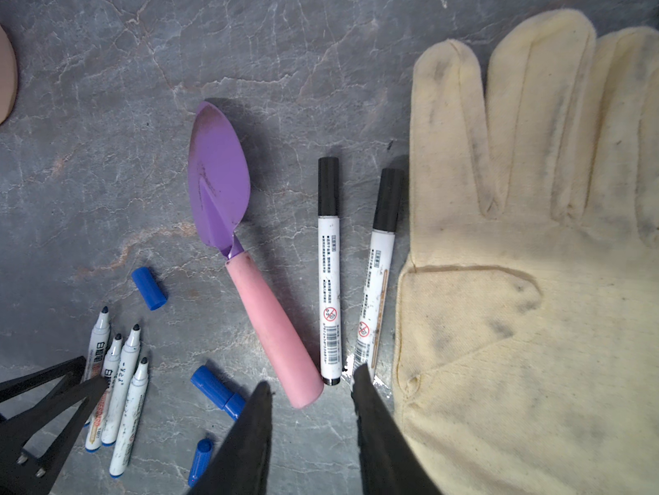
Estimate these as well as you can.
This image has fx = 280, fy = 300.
If the gripper moved left, as seen from its wrist camera, would that carry it toward the beige fabric glove? no
Reading the scene left to right like a line of text, which comes first, the beige fabric glove or the purple pink-handled trowel? the purple pink-handled trowel
To hide the purple pink-handled trowel, which half of the photo should you cover, the left or right? left
Suppose the beige fabric glove and the blue cap at (154, 298) traded spots. Would the beige fabric glove then be nearer the camera than the blue cap at (154, 298)? no
